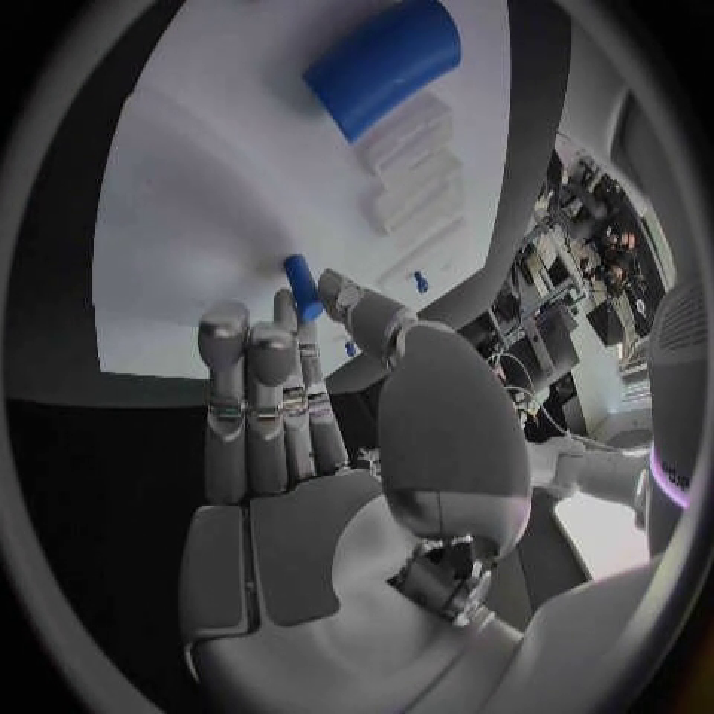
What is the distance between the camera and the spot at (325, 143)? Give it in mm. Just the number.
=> 84
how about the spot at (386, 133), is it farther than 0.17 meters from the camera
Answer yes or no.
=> No.
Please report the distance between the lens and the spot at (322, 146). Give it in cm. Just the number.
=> 8.5
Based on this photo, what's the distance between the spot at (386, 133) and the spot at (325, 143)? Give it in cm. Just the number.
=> 3.7
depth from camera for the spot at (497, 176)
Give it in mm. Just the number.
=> 130
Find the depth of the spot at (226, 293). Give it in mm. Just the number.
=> 140
